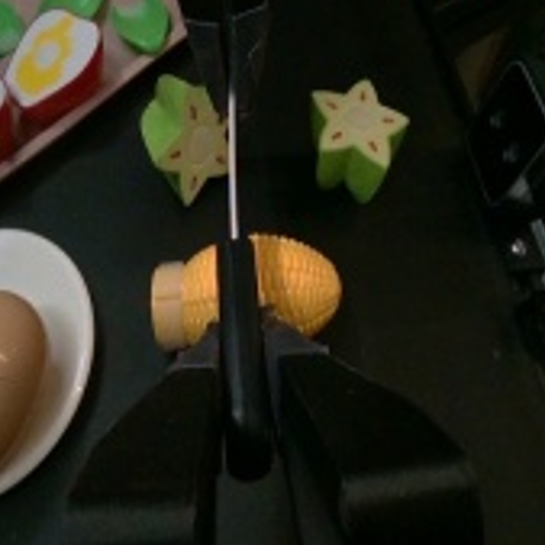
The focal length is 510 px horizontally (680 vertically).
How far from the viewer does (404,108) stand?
30.4cm

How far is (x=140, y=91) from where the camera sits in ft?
0.97

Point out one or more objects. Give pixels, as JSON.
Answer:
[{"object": "yellow toy corn cob", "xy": [278, 285]}]

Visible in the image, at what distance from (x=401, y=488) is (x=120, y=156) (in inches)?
9.26

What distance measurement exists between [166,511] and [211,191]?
0.20 metres

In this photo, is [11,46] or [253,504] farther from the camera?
[11,46]

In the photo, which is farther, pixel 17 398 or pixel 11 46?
pixel 11 46

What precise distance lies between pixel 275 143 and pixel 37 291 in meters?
0.14

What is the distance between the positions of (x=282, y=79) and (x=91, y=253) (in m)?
0.14

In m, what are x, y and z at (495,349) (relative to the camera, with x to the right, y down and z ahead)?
(0.101, 0.027, 0.238)

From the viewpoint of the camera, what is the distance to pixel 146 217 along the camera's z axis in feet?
0.84

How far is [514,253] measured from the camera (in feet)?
0.87

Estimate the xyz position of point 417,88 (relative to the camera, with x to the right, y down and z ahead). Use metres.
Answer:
(0.087, -0.084, 0.313)

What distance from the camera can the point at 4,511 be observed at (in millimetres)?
190

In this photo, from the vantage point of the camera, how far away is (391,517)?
2.86 inches

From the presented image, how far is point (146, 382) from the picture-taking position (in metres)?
0.22

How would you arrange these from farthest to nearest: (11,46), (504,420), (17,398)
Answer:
(11,46) > (504,420) > (17,398)

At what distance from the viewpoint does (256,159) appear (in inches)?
10.95
